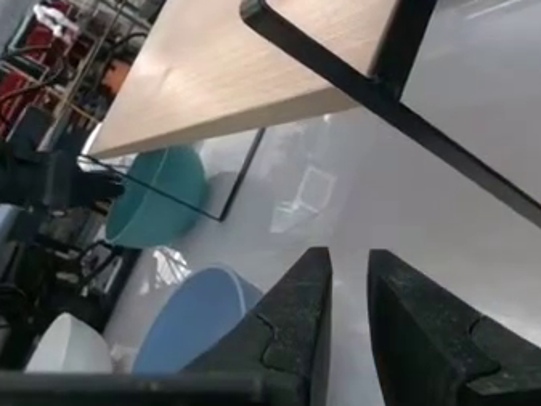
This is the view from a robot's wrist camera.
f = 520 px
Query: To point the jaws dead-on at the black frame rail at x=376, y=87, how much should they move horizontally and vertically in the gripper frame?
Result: right by 0.8 cm, then up by 3.3 cm
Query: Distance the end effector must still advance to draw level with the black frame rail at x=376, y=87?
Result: 3.0 cm
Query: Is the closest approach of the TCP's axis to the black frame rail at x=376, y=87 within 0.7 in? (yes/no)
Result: no
